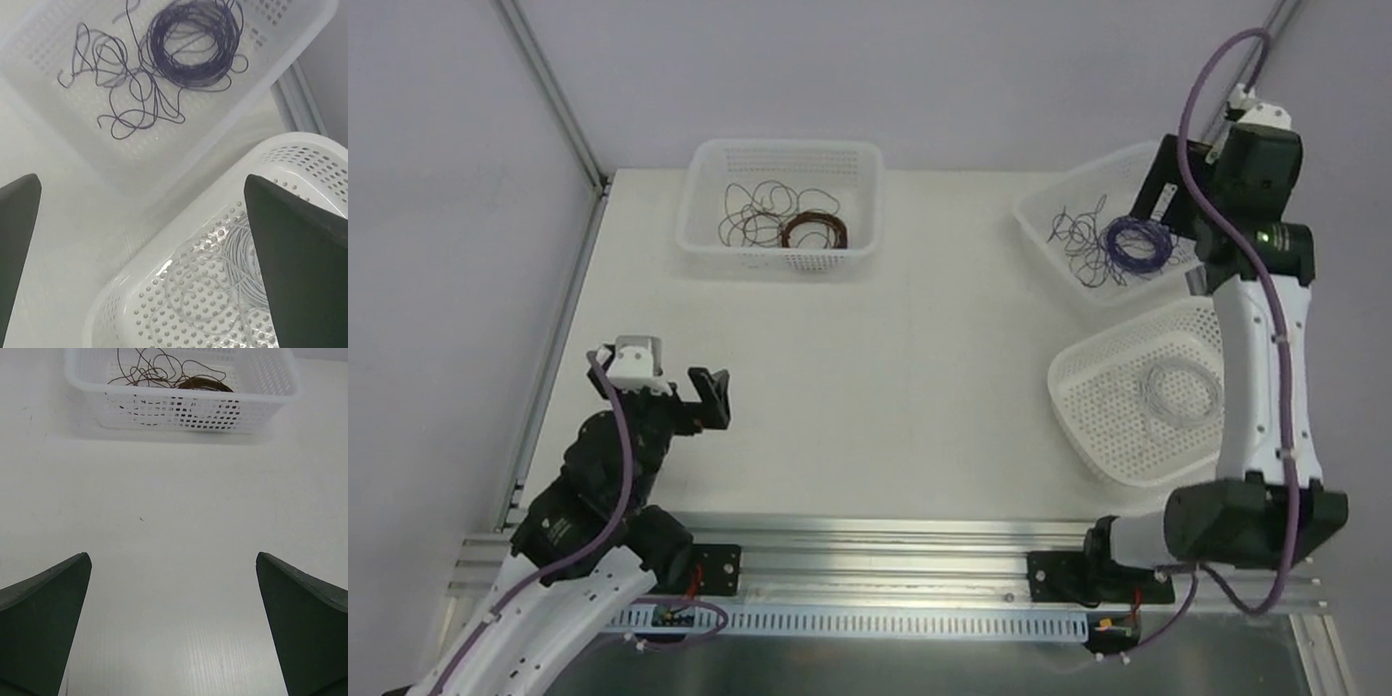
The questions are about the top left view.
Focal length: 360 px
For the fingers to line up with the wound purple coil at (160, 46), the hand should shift 2.6cm to the right.
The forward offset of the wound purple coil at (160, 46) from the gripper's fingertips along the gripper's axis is 34.4cm.
